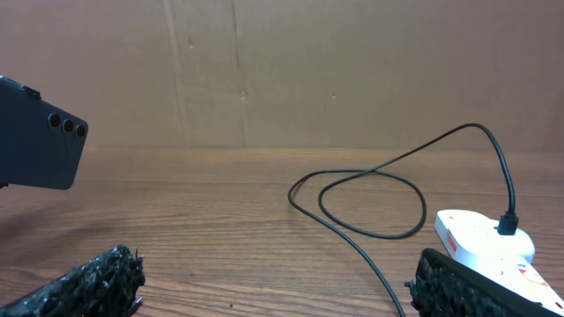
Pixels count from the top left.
The direct distance between the socket seen at [481, 238] and the brown cardboard wall seen at [282, 71] works out to 43.0 centimeters.
From the viewpoint of this photo, the brown cardboard wall seen at [282, 71] is 57.0 centimeters away.
The z-distance from the camera to the point at [30, 36] is 61.2 centimeters.
From the lens, the point at [191, 74] is about 59.8 centimeters away.
The z-distance from the camera to the point at [81, 246] is 37.8 centimeters.
The camera sees the point at [75, 277] at a depth of 6.7 centimeters.
From the lens, the socket seen at [481, 238] is about 27.7 centimeters away.
